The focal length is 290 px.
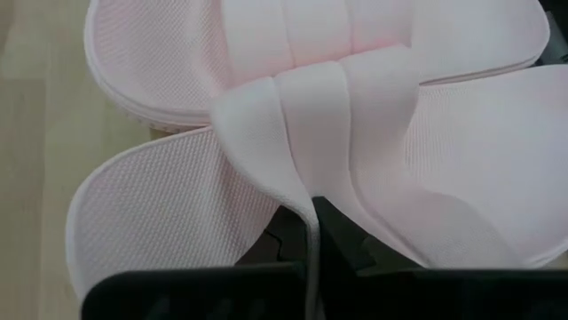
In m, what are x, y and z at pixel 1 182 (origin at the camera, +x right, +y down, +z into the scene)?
(-0.202, 0.014, 0.202)

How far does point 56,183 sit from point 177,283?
9.29 inches

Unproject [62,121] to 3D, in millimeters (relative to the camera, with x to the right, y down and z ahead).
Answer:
(-174, -32, 220)

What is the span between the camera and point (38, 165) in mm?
210

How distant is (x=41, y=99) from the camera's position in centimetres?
22.0

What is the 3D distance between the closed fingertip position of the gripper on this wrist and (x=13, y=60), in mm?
266

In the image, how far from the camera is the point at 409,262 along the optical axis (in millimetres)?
60

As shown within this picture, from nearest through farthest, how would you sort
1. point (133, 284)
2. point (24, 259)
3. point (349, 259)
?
point (133, 284)
point (349, 259)
point (24, 259)

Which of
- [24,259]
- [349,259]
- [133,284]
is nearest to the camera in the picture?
[133,284]

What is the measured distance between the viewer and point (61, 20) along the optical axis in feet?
0.77

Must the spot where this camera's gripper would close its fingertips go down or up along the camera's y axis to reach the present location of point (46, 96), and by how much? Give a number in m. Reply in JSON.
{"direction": "up", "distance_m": 0.070}

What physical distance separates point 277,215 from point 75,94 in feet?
0.74

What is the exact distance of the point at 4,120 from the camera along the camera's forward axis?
0.690 feet

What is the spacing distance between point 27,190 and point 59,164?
2.6 centimetres

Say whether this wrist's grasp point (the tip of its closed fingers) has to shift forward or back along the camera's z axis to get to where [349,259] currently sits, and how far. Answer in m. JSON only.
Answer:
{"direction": "back", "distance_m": 0.046}

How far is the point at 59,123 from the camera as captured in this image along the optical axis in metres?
0.22

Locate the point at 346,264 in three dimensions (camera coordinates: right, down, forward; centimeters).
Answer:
(1.3, 2.3, 6.4)

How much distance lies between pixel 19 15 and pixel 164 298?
1.008 feet

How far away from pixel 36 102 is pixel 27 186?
0.06 meters

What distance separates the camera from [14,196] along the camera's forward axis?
0.665 ft

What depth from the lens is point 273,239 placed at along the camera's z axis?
0.07 meters

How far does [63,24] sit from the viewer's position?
23.5 centimetres

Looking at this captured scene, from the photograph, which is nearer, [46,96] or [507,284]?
[507,284]

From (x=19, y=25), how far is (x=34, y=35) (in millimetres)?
13

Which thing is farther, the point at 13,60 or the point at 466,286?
the point at 13,60

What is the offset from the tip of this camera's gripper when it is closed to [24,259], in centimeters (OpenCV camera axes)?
(-19.2, 4.8, 8.7)

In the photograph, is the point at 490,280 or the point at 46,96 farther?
the point at 46,96
